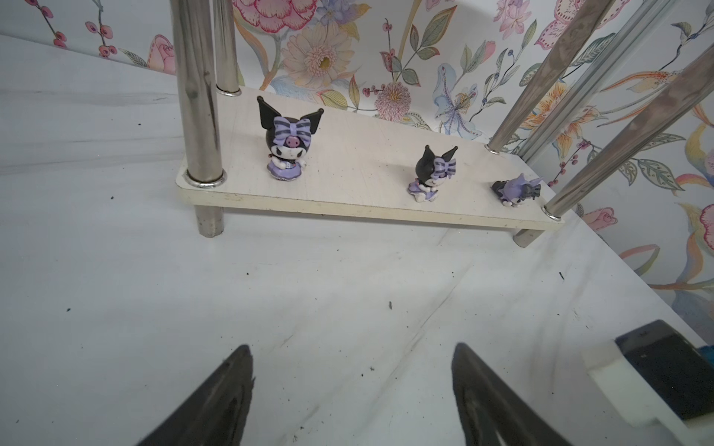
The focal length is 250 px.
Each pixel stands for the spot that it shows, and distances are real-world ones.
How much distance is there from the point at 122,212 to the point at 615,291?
693 mm

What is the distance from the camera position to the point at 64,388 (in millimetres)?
153

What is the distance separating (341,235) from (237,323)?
14.3 centimetres

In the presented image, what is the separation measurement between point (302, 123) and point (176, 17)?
9.2cm

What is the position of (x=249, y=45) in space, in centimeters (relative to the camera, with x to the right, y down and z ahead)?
(-19.1, -29.5, 45.9)

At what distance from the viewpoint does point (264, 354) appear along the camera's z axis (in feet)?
0.652

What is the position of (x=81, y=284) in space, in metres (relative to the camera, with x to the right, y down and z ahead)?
(-0.206, 0.049, 0.190)

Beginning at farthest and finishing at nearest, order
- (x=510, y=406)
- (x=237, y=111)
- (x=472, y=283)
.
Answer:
(x=472, y=283), (x=237, y=111), (x=510, y=406)

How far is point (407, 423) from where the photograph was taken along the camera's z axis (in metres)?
0.199

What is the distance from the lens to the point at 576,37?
1.172 ft

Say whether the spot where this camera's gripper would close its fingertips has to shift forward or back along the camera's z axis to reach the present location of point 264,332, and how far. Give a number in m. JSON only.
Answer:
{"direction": "forward", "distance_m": 0.115}

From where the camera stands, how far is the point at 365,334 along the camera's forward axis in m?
0.235

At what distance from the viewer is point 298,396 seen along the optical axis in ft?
0.617

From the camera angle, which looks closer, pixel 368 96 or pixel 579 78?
pixel 368 96

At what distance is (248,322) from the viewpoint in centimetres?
21.0

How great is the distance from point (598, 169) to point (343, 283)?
35.4 centimetres

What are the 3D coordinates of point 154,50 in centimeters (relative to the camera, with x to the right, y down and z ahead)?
(-34.7, -27.0, 43.4)

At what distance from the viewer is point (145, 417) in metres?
0.156

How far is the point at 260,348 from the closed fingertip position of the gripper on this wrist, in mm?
137

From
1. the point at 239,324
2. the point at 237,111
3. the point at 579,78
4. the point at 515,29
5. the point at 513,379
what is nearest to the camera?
the point at 239,324

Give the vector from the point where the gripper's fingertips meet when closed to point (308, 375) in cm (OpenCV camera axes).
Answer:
(-3.5, 6.8, 10.5)

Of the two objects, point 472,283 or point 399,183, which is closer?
point 399,183

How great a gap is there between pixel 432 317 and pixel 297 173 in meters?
0.200

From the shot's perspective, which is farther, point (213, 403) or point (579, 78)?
point (579, 78)

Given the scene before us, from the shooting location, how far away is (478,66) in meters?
0.583

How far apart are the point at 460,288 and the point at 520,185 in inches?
5.88

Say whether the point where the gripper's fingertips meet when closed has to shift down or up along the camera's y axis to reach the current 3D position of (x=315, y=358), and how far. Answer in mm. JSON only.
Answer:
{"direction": "down", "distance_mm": 60}
